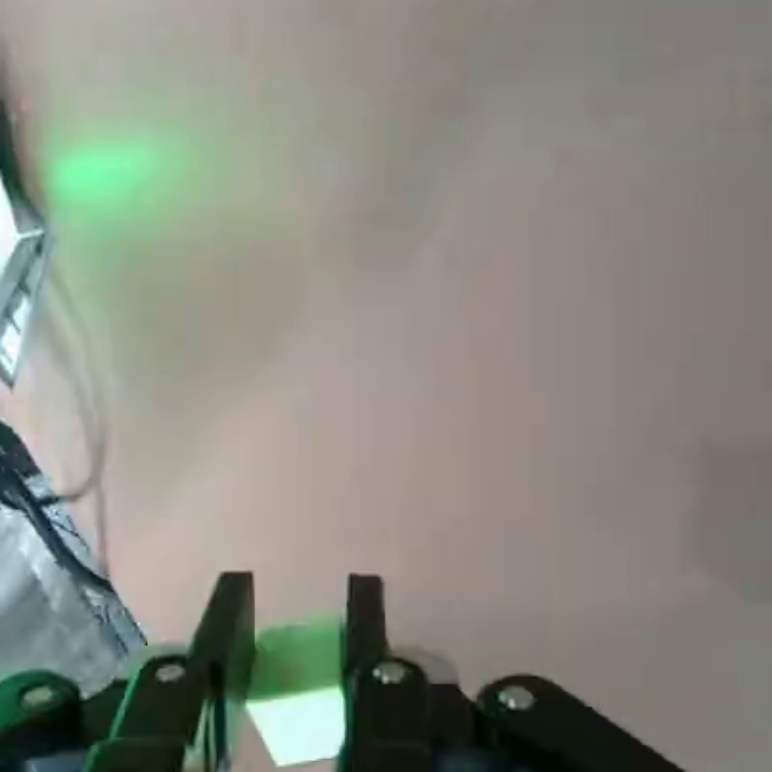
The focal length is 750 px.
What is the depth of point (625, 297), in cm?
18.2
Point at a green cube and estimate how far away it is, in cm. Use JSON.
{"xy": [295, 723], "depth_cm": 14.0}
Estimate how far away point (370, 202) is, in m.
0.228
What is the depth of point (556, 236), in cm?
18.8
